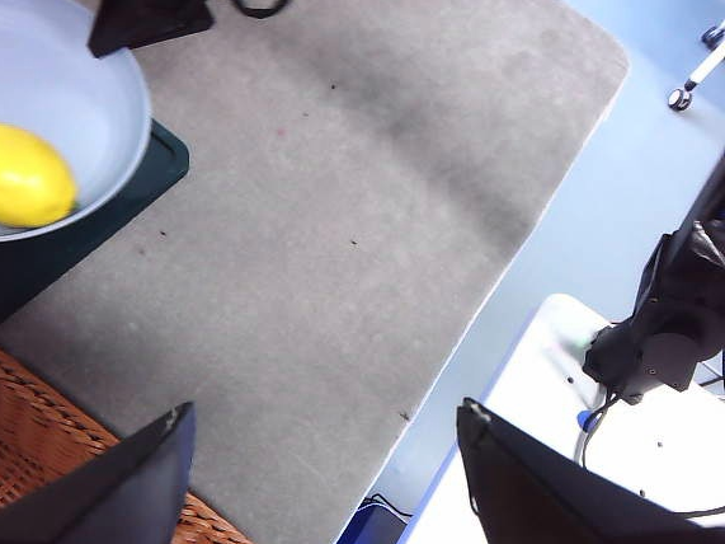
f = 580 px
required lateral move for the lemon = left
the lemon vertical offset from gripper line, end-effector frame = 2 centimeters up
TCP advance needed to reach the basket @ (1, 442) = 21 centimeters
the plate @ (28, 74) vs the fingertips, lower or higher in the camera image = higher
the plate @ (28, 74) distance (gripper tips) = 40 centimeters
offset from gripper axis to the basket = 21 centimeters to the left / 15 centimeters down
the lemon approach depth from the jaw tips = 25 centimeters
